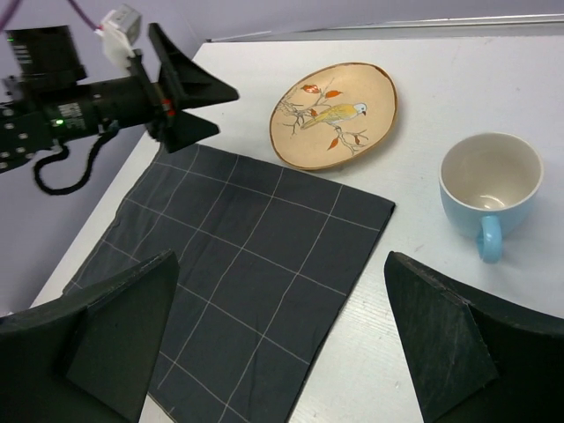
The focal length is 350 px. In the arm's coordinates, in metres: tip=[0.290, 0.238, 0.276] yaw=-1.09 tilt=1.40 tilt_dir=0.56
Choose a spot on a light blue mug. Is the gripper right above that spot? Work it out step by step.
Light blue mug: pixel (491, 189)
Where the gripper would land: (388, 348)
Gap right in the image ≈ 0.136 m
Gap up in the image ≈ 0.153 m
Image right, in the arm's axes = (cos(yaw), sin(yaw)) = (cos(-1.09), sin(-1.09)) = (0.462, -0.887)
Image up, in the arm's axes = (-sin(yaw), cos(yaw)) = (0.887, 0.462)
Move = gap right * image right + gap up * image up = 0.136 * (0.462, -0.887) + 0.153 * (0.887, 0.462) = (0.199, -0.050) m
New position = tip + move = (0.290, 0.238) + (0.199, -0.050) = (0.489, 0.188) m
Distance to move = sqrt(0.199^2 + (-0.050)^2) = 0.205 m
Lined up (within 0.02 m)? 0.205 >= 0.02, so no
